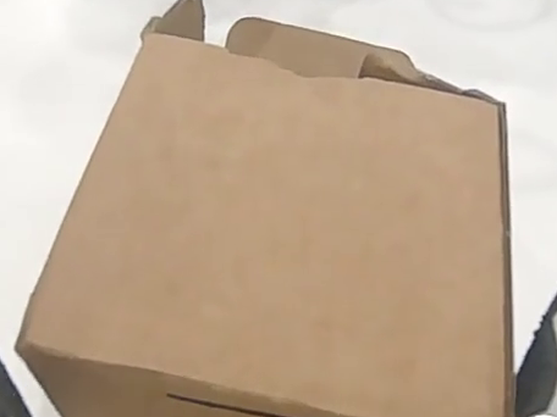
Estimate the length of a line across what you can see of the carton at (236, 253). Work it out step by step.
Actual size ~ 8.0 cm
Edge pixels: (72, 201), (512, 341)
Apparent size = sqrt((512 - 72)**2 + (341 - 201)**2) = 462 px
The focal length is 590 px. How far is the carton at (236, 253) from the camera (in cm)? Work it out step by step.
Distance = focal length * actual size / apparent size = 590 * 8.0 / 462 = 10.2 cm
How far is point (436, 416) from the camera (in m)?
0.089
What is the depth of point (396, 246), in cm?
10.2
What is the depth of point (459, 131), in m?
0.116
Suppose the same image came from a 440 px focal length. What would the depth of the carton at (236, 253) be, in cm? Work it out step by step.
Distance = focal length * actual size / apparent size = 440 * 8.0 / 462 = 7.6 cm
